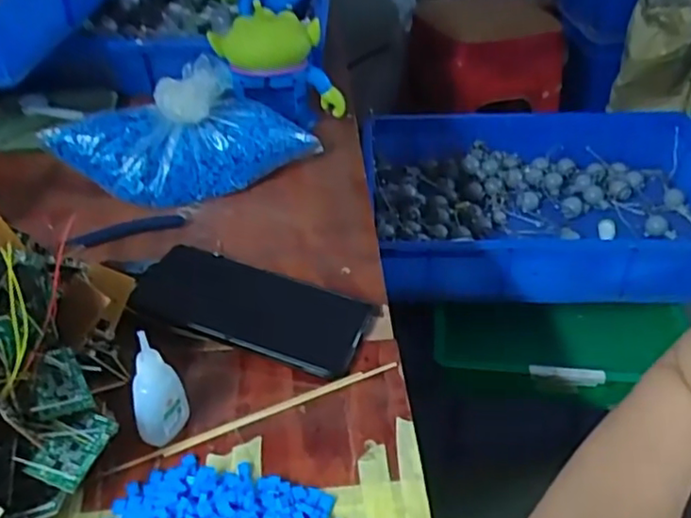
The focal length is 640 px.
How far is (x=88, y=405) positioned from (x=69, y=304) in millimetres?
84

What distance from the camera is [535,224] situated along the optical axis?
3.835ft

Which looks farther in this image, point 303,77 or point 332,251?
point 303,77

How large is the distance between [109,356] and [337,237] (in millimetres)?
238

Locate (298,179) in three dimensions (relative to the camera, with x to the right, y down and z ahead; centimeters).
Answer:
(-5.0, -8.5, 68.2)

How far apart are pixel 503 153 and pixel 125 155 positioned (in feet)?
2.824

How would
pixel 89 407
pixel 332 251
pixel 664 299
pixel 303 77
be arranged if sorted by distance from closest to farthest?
1. pixel 89 407
2. pixel 332 251
3. pixel 303 77
4. pixel 664 299

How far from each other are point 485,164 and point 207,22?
1.915 feet

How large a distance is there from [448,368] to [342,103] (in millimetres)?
402

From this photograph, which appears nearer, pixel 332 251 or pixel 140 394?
pixel 140 394

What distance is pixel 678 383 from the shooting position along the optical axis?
350 mm

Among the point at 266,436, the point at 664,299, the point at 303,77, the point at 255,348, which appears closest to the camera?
the point at 266,436

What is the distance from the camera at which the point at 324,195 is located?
0.660 metres

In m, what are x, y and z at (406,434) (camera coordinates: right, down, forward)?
(0.039, 0.113, 0.411)

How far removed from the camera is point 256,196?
0.644 metres

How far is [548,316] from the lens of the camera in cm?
105.4

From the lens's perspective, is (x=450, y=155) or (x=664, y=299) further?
(x=450, y=155)

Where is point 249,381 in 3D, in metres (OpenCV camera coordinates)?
(-0.069, 0.088, 0.458)

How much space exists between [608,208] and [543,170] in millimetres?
154

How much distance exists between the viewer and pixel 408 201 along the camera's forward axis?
3.875 feet

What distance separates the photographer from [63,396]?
0.368 m

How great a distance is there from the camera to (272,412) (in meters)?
0.429

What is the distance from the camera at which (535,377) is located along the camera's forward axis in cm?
89.9
